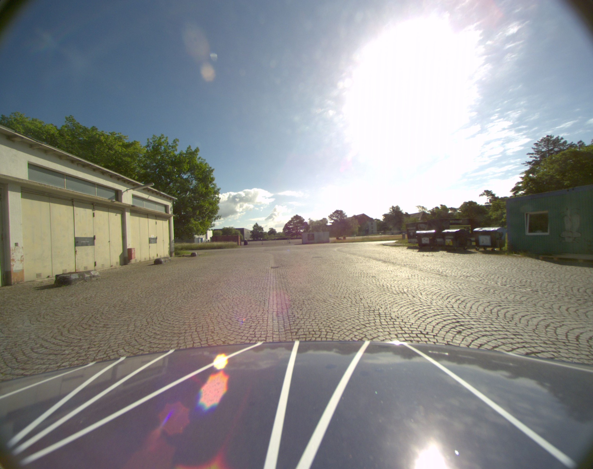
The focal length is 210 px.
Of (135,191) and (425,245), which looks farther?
(425,245)

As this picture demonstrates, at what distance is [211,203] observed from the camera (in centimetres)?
2637

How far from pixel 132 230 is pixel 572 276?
2144cm

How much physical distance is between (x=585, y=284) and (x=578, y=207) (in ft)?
20.3

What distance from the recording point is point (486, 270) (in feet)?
26.1

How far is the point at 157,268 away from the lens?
1260 centimetres

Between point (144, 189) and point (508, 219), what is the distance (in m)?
23.4

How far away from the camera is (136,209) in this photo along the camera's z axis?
14161 millimetres

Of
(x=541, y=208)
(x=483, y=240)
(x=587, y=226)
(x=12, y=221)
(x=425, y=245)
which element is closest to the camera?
(x=12, y=221)

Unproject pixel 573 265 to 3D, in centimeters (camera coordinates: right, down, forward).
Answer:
(1020, 107, 769)

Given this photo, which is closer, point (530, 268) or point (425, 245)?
point (530, 268)

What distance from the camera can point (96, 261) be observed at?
11.4 m

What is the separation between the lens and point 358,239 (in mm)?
46262

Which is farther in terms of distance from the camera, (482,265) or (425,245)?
(425,245)

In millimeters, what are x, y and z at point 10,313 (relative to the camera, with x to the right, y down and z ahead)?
(-6992, 1868, 5063)

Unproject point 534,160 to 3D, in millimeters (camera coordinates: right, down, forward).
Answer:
(74047, -23702, 65006)

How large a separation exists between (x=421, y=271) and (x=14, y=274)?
15.8m

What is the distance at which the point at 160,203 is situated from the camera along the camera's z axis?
17710mm

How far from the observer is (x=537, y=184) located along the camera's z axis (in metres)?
24.3

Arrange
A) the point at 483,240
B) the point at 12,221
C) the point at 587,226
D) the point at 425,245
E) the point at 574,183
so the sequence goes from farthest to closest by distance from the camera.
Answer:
the point at 574,183
the point at 425,245
the point at 483,240
the point at 587,226
the point at 12,221

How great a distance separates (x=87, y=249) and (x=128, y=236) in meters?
2.92

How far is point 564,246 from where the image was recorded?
371 inches

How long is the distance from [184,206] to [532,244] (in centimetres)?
2666
